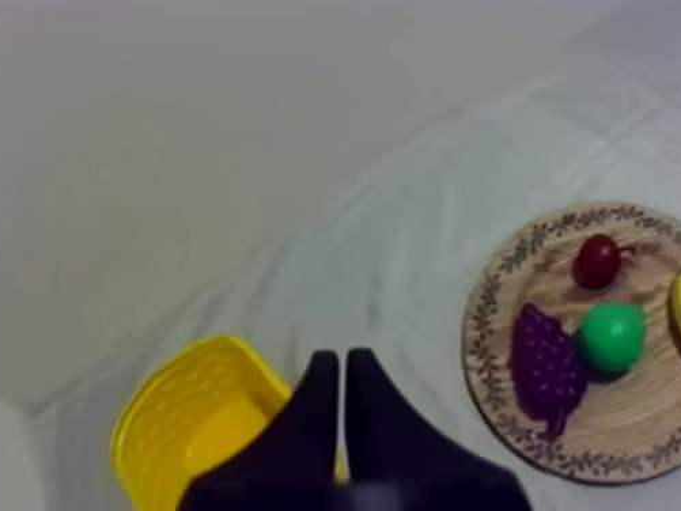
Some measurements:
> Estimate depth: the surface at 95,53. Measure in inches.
Around 18.7 in
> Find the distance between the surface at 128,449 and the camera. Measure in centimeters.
Around 49.9 cm
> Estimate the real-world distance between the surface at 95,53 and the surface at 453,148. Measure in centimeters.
Around 49.1 cm
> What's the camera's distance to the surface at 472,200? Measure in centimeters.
Around 67.0 cm
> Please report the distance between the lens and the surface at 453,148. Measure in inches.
Around 28.8 in
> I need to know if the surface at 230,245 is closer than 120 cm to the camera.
Yes
